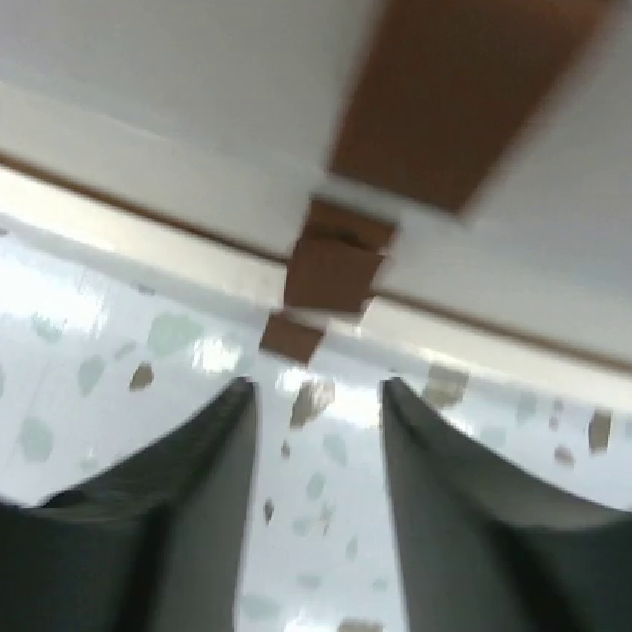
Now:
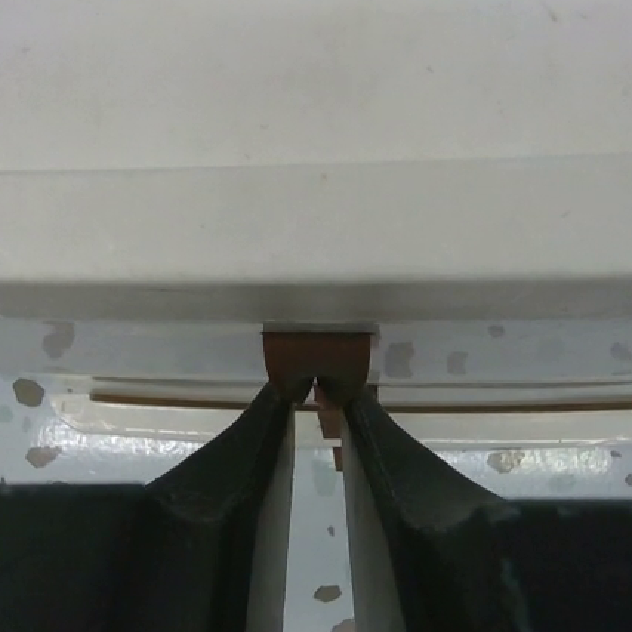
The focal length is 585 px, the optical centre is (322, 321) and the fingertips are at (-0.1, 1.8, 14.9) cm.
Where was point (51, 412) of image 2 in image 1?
out of view
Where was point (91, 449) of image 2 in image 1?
out of view
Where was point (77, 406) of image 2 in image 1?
out of view
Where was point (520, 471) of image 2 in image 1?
[458, 410]
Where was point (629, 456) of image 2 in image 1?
[566, 426]
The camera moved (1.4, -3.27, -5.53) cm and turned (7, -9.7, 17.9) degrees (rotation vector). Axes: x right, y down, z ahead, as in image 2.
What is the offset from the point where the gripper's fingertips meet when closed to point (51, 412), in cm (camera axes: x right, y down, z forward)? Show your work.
In image 1: out of view, so can't triangulate
Depth ≈ 33.1 cm
Right of the camera ≈ -15.5 cm
Down from the camera ≈ 5.2 cm
From the fingertips = (right, down, depth) - fingertips = (-15.5, 5.2, 33.1) - (-0.1, 1.8, 14.9) = (-15.4, 3.4, 18.2) cm
Between the fingers? no
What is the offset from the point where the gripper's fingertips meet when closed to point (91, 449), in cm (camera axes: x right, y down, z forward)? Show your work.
In image 1: out of view, so can't triangulate
Depth ≈ 32.4 cm
Right of the camera = (x - centre x) × depth / focal length = (91 - 322) × 32.4 / 585 = -12.8 cm
Down from the camera = (y - centre y) × depth / focal length = (449 - 321) × 32.4 / 585 = 7.1 cm
From the fingertips = (right, down, depth) - fingertips = (-12.8, 7.1, 32.4) - (-0.1, 1.8, 14.9) = (-12.7, 5.3, 17.5) cm
Between the fingers? no
